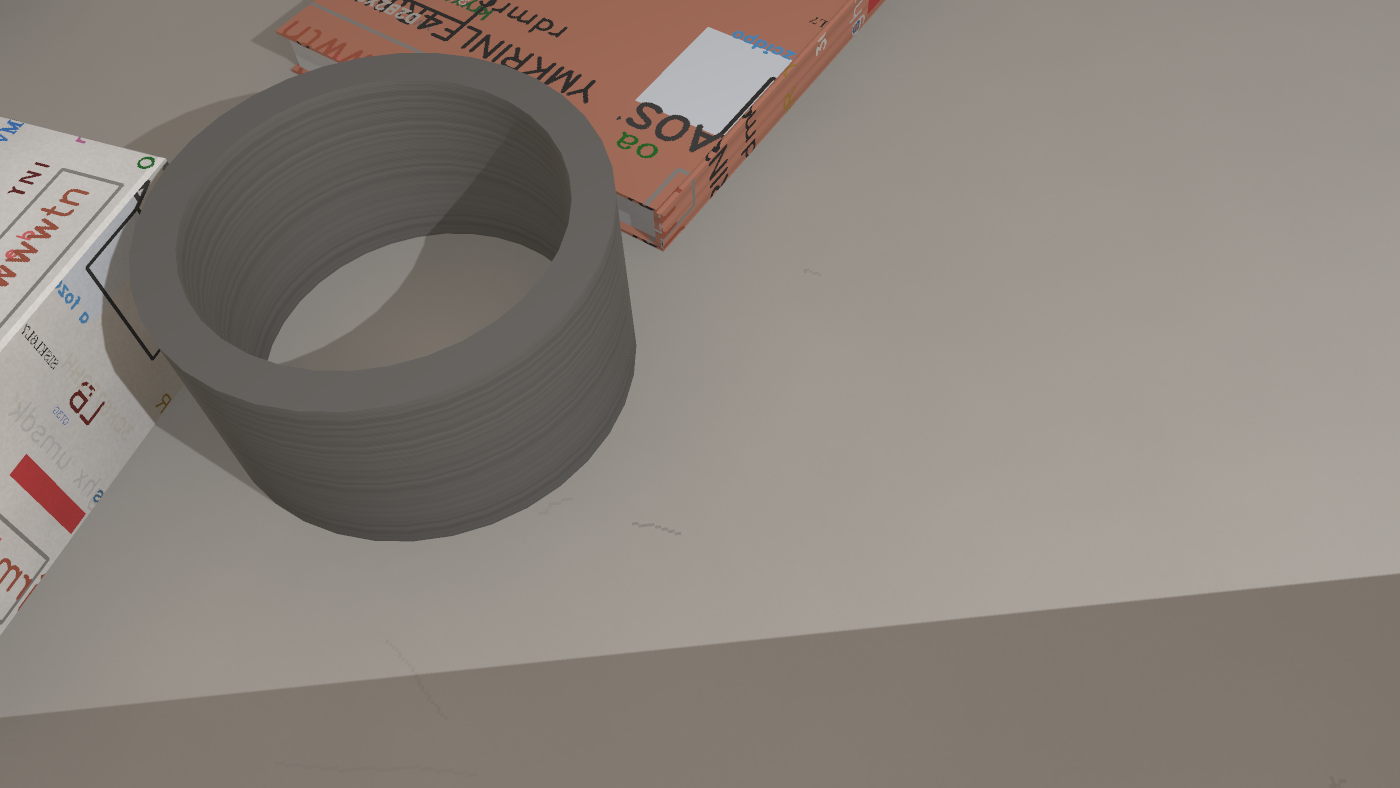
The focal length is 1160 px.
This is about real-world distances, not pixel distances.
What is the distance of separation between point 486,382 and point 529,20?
0.144m

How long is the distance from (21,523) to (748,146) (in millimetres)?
182

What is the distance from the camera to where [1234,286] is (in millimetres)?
266

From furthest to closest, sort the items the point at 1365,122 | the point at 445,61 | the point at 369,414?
the point at 1365,122
the point at 445,61
the point at 369,414

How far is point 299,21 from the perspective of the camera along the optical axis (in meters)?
0.311

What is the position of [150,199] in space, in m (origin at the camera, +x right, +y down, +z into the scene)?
(-0.108, -0.038, 0.227)

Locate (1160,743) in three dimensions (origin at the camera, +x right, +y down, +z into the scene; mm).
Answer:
(83, 63, 208)

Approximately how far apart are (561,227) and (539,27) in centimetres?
7.6

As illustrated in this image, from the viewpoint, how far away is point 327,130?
0.821 feet

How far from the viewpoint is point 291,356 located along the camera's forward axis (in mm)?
265

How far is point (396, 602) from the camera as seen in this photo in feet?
0.752

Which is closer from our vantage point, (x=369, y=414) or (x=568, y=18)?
(x=369, y=414)

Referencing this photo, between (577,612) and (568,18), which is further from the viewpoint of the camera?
(568,18)

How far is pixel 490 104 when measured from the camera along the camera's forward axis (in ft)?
0.802

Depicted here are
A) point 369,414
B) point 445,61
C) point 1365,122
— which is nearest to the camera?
point 369,414

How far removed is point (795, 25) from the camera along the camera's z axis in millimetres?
303

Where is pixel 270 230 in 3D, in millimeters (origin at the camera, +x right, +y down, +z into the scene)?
(-95, -36, 255)

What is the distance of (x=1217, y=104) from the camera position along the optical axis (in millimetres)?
301

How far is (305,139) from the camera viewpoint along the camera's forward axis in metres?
0.249

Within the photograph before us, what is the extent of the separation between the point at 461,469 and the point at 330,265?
8.5 cm

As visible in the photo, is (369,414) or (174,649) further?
(174,649)

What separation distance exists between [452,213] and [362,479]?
0.086 meters

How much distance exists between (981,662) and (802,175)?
132 millimetres
